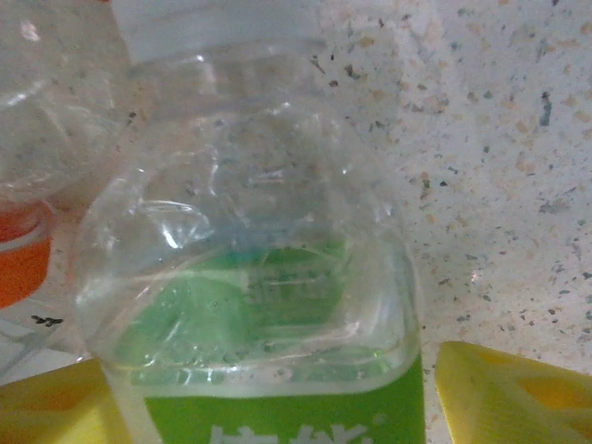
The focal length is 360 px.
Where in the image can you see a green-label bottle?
(269, 305)

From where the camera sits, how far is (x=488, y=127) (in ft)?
0.289

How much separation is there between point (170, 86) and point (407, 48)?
5.9cm

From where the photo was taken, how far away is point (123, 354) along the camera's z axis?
74 mm

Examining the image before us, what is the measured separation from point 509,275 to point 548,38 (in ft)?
0.196

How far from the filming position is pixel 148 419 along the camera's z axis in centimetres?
7.2

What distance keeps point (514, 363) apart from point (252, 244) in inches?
2.68

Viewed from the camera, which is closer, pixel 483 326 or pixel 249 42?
pixel 249 42

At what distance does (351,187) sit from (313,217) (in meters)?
0.013

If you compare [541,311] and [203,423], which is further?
[541,311]

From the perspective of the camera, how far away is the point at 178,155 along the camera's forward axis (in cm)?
9.8

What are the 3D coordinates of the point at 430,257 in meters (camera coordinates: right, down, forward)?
(0.037, 0.009, 0.101)

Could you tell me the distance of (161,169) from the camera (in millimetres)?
99

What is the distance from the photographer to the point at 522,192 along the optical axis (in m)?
0.093

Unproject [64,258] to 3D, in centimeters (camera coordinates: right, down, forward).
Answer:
(-7.4, 1.0, 11.3)

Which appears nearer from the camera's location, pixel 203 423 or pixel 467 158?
pixel 203 423

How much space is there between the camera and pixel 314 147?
0.096m

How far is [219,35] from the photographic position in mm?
87
